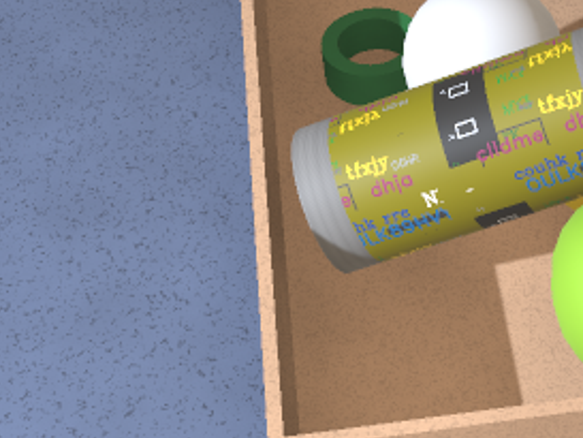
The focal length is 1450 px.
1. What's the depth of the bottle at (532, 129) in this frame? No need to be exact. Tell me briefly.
Roughly 51 centimeters.
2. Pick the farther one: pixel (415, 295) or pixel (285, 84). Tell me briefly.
Pixel (285, 84) is further.
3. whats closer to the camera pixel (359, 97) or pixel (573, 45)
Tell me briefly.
Pretty sure it's pixel (573, 45).
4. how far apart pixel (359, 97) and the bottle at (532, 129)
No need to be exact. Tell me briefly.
My estimate is 16 centimeters.
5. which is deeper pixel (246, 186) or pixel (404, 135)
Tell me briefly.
That would be pixel (246, 186).
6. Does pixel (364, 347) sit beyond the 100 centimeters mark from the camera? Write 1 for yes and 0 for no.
0
